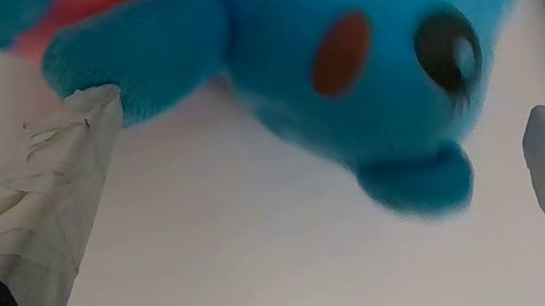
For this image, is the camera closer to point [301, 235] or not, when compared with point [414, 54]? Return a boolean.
False
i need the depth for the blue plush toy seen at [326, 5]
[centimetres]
13.5
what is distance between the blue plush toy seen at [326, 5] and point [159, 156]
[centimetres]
9.2
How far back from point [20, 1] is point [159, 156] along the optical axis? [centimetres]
7.1
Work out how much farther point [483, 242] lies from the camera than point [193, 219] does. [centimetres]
4.0
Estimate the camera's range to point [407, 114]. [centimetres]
13.6
